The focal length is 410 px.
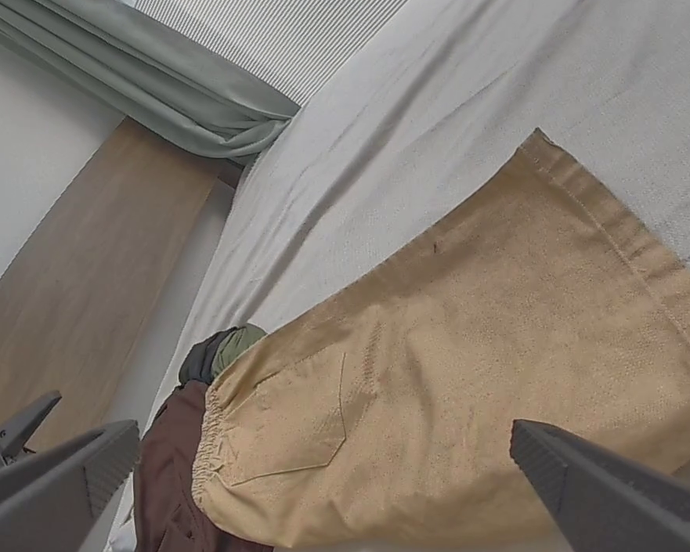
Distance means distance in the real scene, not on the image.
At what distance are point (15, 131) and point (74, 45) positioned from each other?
0.335 meters

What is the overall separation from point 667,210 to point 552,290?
87 millimetres

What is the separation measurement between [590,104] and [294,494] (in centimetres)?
40.8

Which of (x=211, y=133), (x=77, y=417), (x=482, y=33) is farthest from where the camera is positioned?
(x=211, y=133)

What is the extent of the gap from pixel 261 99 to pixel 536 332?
123.5 cm

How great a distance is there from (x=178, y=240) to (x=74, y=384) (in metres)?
0.514

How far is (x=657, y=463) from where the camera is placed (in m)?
0.136

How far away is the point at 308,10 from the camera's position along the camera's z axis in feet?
3.470

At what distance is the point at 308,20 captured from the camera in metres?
1.086

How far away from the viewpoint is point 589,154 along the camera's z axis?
0.269 meters

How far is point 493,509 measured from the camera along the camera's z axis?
0.642 ft

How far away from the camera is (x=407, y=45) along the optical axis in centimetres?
71.5

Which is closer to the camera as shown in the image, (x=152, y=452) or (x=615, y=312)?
(x=615, y=312)

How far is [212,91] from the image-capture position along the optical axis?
116.3cm

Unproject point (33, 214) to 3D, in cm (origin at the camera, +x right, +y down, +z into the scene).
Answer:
(-87.7, -15.0, 94.9)

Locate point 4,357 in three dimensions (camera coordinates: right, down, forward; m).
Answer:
(-0.791, 0.216, 0.770)

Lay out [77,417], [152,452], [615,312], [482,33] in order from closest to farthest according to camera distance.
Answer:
[615,312] < [482,33] < [152,452] < [77,417]

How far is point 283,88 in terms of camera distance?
1.289 meters

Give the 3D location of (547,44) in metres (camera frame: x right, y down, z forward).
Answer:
(0.215, -0.234, 0.357)

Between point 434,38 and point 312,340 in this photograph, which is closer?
point 312,340

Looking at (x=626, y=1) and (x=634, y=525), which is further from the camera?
(x=626, y=1)

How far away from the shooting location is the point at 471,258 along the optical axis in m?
0.326

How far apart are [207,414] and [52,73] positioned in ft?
4.508
